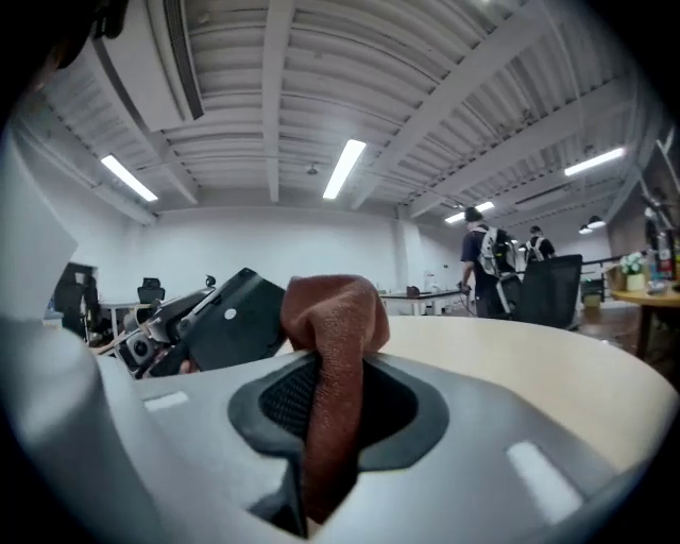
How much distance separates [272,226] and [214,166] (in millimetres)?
1631

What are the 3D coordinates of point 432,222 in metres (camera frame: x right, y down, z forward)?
(2.823, -1.519, 4.429)

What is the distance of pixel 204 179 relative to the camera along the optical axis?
2.343 m

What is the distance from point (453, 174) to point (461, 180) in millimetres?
232

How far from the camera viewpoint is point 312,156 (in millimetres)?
2292

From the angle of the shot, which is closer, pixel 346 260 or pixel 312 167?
pixel 312 167

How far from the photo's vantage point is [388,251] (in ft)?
12.912

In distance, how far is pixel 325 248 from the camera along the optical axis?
3.437 metres

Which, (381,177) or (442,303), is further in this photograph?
(442,303)

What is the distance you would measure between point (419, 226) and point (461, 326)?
14.643 ft

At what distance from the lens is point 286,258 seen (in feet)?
10.369

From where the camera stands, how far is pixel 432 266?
169.25 inches

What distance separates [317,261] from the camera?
334.7cm

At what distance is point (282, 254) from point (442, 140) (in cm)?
350.4

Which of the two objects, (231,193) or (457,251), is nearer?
(231,193)

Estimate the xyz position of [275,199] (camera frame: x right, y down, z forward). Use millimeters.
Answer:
(-1376, -1529, 3063)

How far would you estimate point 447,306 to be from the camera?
4.127m
